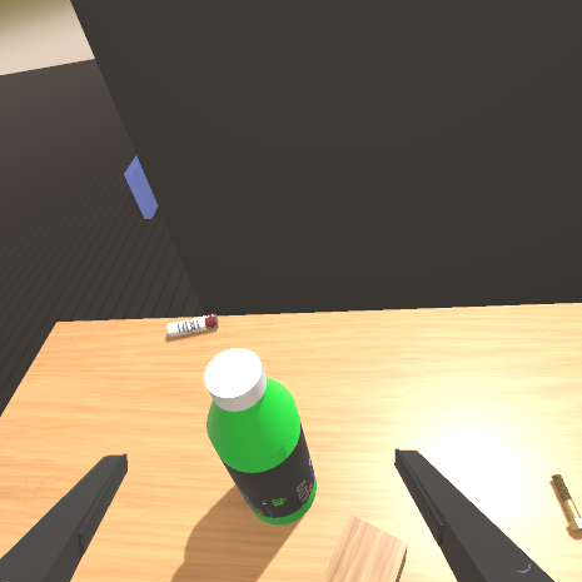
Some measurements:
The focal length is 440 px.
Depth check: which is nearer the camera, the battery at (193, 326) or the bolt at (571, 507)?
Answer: The bolt.
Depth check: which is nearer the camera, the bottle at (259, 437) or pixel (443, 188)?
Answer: The bottle at (259, 437).
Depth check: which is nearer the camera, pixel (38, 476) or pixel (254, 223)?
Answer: Pixel (38, 476).
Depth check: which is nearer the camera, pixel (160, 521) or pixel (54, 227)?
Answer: Pixel (160, 521).
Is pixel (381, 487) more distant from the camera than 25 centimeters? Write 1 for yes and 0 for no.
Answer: 1
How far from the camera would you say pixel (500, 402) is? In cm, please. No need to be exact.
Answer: 35 centimeters.
